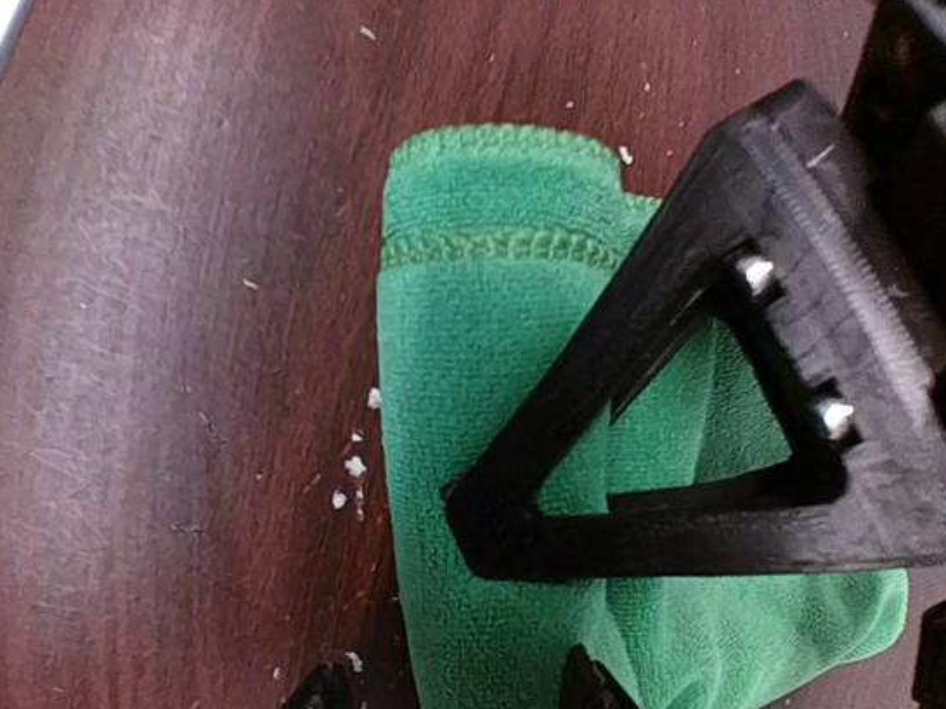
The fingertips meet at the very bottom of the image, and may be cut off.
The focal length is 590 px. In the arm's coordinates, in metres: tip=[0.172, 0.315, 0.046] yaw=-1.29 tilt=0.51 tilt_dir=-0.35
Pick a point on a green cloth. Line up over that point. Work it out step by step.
Green cloth: pixel (511, 221)
Where the gripper would land: (449, 679)
Gap right in the picture ≈ 0.012 m
Gap up in the picture ≈ 0.081 m
Picture right, in the arm's axes = (cos(yaw), sin(yaw)) = (cos(-1.29), sin(-1.29)) = (0.277, -0.961)
Picture up, in the arm's axes = (-sin(yaw), cos(yaw)) = (0.961, 0.277)
Move = gap right × picture right + gap up × picture up = 0.012 × (0.277, -0.961) + 0.081 × (0.961, 0.277) = (0.081, 0.011) m
Target = tip + move = (0.172, 0.315) + (0.081, 0.011) = (0.253, 0.326) m
Distance to move = √(0.081² + 0.011²) = 0.082 m
Already lined up (within 0.02 m)? 0.082 ≥ 0.02, so no
